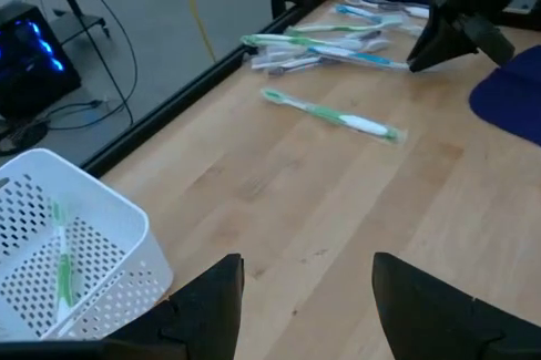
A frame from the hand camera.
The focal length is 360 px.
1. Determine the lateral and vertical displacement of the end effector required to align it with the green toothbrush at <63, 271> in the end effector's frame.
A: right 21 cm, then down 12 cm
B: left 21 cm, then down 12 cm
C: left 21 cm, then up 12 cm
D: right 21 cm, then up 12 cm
B: left 21 cm, then down 12 cm
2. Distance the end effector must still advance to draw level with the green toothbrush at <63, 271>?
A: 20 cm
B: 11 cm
A: 20 cm
